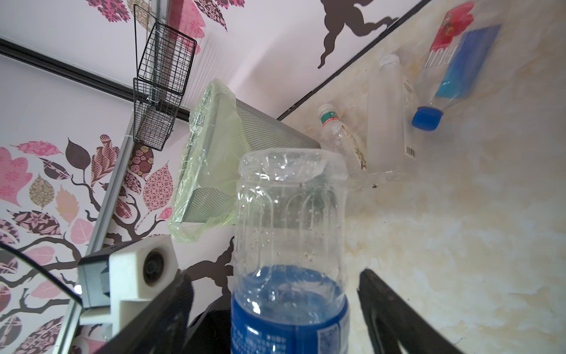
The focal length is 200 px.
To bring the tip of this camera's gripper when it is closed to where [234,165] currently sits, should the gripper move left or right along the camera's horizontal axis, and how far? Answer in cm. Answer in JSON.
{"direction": "left", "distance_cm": 5.8}

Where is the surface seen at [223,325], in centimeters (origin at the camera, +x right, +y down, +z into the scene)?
(-4.0, 11.3, 15.2)

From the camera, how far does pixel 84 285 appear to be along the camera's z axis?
117mm

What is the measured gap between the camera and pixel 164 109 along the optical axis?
0.74m

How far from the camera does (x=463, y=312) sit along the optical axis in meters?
0.22

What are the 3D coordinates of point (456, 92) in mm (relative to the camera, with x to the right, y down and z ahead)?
(244, -94, 265)

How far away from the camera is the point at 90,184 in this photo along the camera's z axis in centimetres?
60.1

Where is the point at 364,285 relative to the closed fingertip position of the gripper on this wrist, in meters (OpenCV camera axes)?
(0.042, 0.000, -0.004)

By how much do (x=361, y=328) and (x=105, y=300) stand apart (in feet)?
1.15

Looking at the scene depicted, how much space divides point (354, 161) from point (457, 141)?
0.13 m

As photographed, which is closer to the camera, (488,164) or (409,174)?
(488,164)

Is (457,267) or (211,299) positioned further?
(211,299)

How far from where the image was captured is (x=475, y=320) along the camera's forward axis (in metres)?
0.21

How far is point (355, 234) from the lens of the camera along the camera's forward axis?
36.0 cm

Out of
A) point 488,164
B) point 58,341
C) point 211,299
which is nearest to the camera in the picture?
point 488,164

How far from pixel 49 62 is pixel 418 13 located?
3.162 feet

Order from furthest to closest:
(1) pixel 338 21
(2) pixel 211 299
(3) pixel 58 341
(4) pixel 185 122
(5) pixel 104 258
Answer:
1. (4) pixel 185 122
2. (2) pixel 211 299
3. (3) pixel 58 341
4. (1) pixel 338 21
5. (5) pixel 104 258

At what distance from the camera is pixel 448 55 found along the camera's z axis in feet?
0.82

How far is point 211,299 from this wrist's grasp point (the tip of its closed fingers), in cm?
76.2

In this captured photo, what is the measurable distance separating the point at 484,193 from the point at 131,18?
28.88 inches

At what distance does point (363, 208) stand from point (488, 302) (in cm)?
17.6

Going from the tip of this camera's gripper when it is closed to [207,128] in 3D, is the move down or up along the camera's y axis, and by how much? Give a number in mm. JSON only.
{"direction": "up", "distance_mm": 102}

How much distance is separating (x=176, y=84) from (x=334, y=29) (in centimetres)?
50.7

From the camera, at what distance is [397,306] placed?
0.07m

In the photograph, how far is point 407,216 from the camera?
0.968 feet

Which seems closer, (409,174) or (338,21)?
(409,174)

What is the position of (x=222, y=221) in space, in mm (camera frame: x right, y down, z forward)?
(-87, 83, 328)
